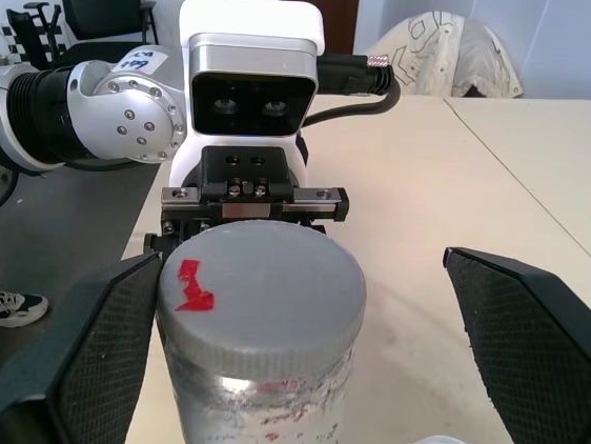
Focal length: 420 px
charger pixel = Not in view
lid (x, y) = (261, 294)
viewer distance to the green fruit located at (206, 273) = Not in the image
